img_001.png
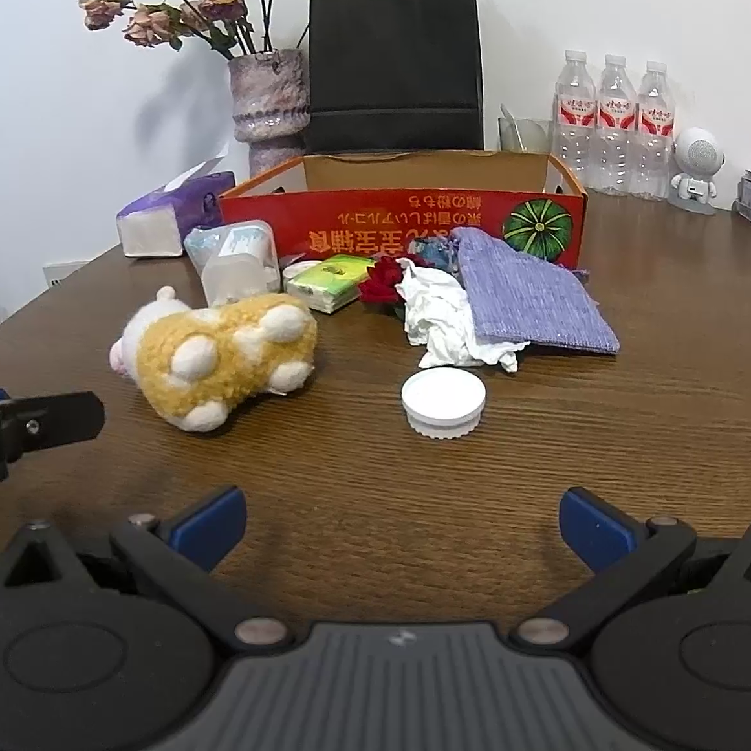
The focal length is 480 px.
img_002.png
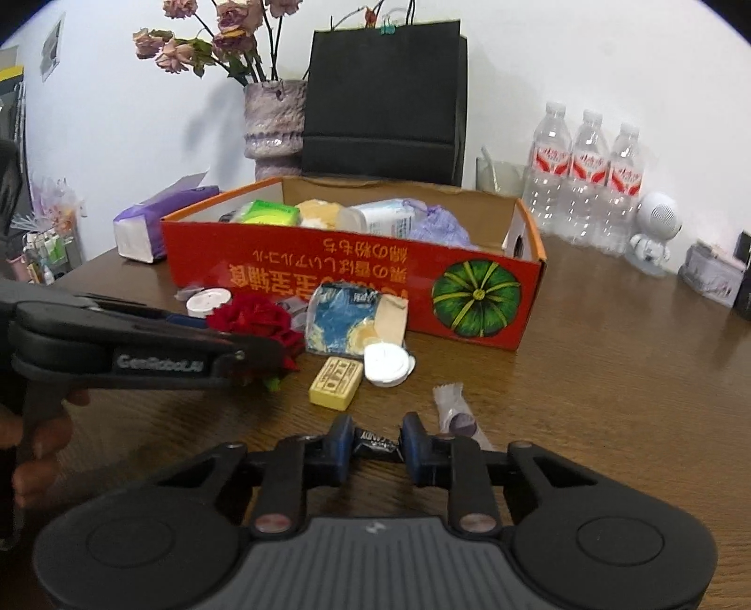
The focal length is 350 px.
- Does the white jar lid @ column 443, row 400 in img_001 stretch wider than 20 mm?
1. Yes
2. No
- 1
